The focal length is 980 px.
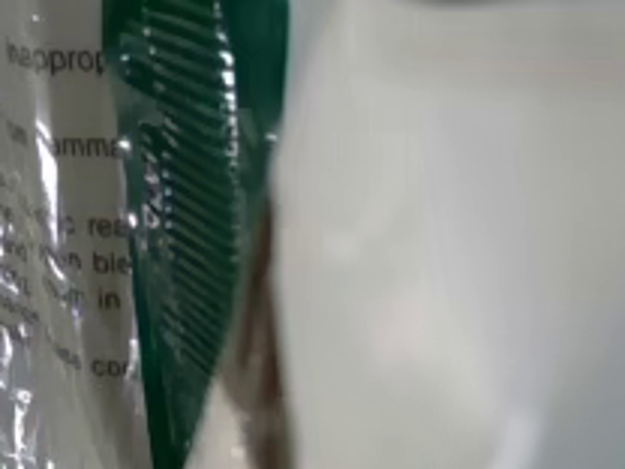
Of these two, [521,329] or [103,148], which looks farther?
[103,148]

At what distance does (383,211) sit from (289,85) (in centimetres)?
1.2

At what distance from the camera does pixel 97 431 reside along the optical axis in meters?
0.11

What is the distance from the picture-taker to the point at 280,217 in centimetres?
7.8

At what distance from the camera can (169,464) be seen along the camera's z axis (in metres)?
0.10

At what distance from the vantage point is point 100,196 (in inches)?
3.67

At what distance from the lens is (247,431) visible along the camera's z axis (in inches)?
3.47

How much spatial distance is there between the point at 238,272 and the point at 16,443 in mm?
53

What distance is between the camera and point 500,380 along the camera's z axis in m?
0.07

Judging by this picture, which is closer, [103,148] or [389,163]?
[389,163]

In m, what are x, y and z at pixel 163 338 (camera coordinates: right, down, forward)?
(-0.014, 0.010, 0.093)

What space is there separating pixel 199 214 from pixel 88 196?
0.02 metres

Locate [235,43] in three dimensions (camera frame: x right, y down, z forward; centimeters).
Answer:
(-0.6, -1.5, 7.6)

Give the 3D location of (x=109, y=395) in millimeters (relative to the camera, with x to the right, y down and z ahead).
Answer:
(-22, 17, 103)

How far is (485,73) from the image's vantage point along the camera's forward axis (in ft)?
0.20

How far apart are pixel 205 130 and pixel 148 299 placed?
0.067 ft

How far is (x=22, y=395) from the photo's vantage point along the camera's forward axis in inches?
4.56

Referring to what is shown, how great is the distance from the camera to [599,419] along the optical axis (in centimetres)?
6.4
